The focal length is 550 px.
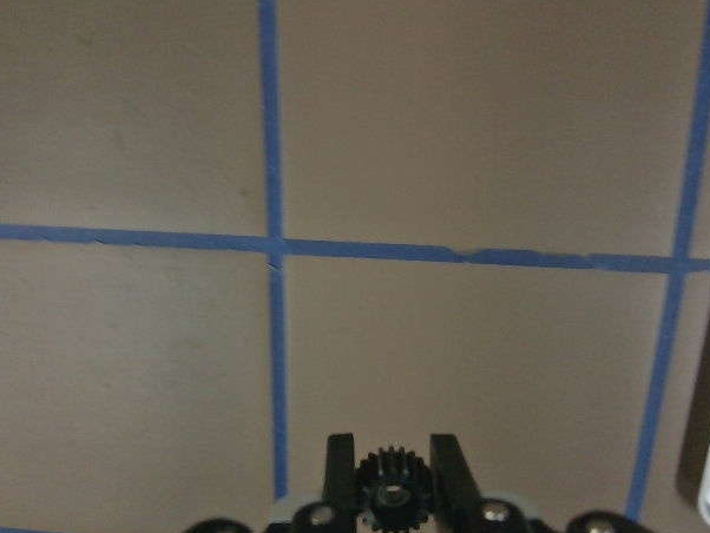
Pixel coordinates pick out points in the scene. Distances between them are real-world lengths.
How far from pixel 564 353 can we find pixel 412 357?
0.095 m

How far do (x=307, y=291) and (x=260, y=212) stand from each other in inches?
2.26

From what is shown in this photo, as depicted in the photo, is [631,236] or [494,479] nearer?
[631,236]

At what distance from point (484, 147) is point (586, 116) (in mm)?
58

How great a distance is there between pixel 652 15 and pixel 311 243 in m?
0.224

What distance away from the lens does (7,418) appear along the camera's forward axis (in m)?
0.394

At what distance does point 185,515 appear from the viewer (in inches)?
15.90

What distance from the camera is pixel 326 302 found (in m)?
0.348

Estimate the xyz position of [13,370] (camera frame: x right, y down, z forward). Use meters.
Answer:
(-0.240, 0.073, 0.382)

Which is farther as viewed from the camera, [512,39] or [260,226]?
[260,226]

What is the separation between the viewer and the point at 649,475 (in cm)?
36.2

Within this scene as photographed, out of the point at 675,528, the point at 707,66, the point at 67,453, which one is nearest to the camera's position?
the point at 707,66

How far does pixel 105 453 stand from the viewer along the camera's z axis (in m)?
0.395

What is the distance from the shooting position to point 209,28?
31.0cm

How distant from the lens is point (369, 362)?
357 mm

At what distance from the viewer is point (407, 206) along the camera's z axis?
1.075 feet

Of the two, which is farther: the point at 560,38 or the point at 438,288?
the point at 438,288

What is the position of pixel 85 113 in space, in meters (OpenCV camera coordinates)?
(-0.162, -0.092, 0.329)

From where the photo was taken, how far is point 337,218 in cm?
33.3

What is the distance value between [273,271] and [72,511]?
0.253m

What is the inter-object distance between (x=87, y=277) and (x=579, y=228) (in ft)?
1.017

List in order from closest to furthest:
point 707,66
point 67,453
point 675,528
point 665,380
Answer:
point 707,66 → point 665,380 → point 675,528 → point 67,453

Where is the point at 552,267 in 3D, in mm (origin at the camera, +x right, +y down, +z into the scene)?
(119, 0, 330)
